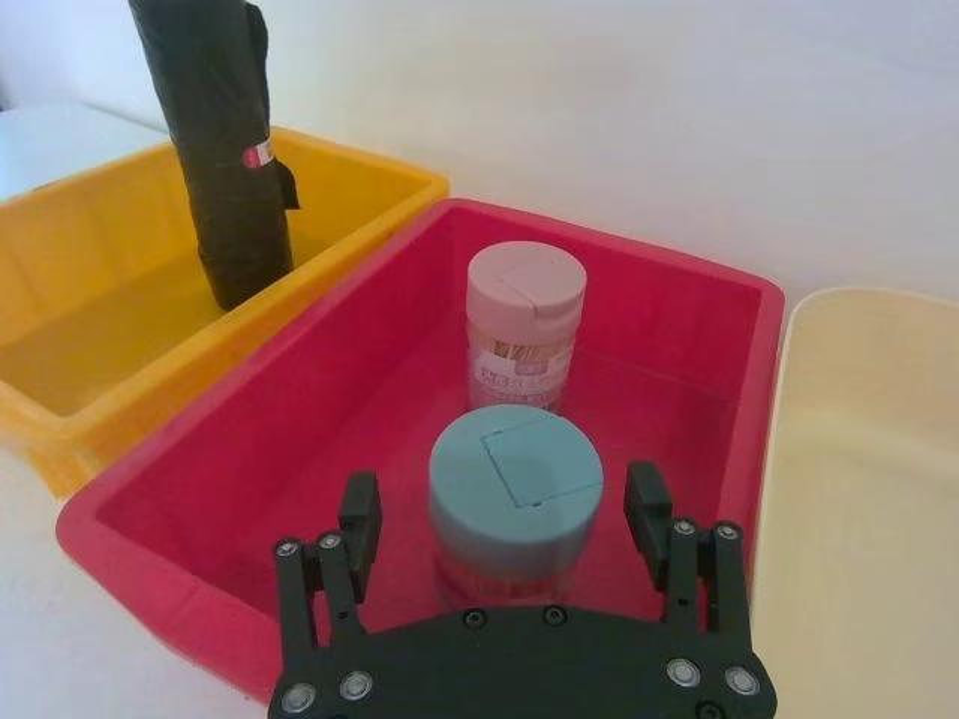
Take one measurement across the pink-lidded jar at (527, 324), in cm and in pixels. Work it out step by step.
True size ≈ 4.7 cm
Endpoints: (467, 323), (579, 325)
Size in pixels = √((579 − 467)² + (325 − 323)²) = 112 px
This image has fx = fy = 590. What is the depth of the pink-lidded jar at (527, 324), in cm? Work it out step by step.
Depth = focal length × true size / size in pixels = 590 × 4.7 / 112 = 24.8 cm
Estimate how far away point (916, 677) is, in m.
0.21
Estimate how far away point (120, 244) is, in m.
0.35
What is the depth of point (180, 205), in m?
0.37
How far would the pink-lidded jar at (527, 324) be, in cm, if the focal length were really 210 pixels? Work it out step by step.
Depth = focal length × true size / size in pixels = 210 × 4.7 / 112 = 8.8 cm
